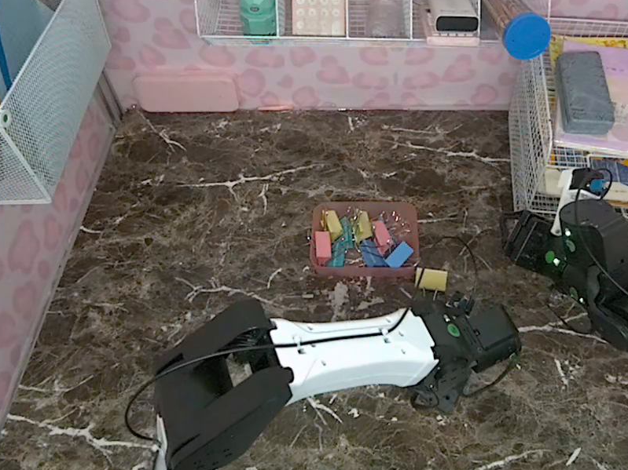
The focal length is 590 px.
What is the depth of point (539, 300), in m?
0.95
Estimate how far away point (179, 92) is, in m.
1.20
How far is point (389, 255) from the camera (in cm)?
98.3
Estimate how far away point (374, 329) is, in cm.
55.8
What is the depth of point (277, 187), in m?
1.11
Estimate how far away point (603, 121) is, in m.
0.86
